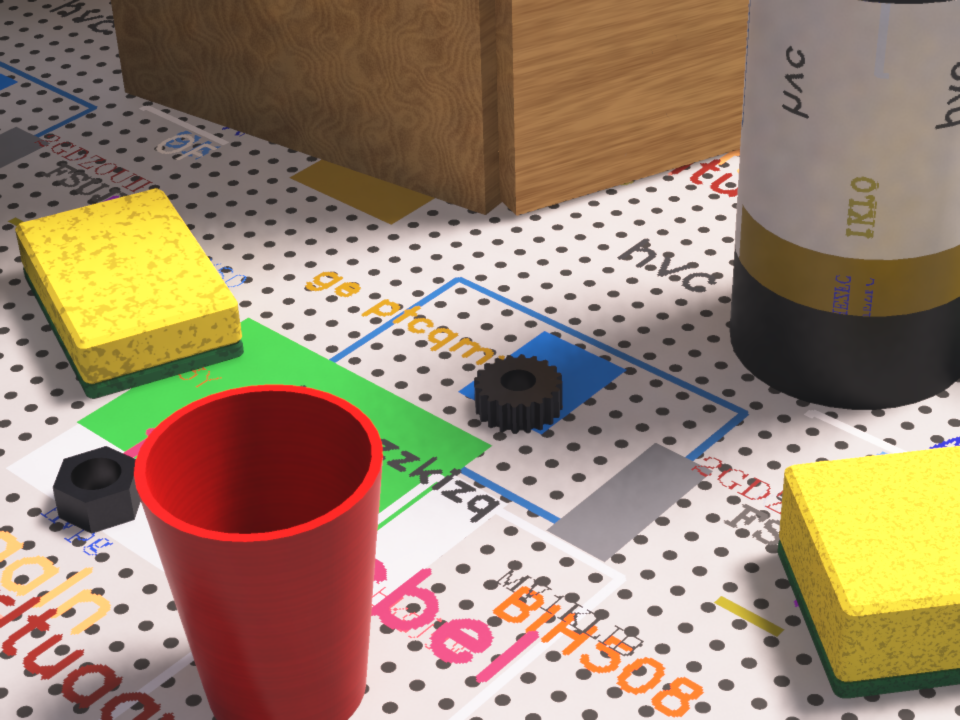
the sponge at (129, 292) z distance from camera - 697 millimetres
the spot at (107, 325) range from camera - 680 millimetres
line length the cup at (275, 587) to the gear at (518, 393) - 179 millimetres
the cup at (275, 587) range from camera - 504 millimetres
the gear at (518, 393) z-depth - 663 millimetres
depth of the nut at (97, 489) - 624 millimetres
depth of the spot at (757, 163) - 641 millimetres
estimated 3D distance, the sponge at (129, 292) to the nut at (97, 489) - 98 millimetres
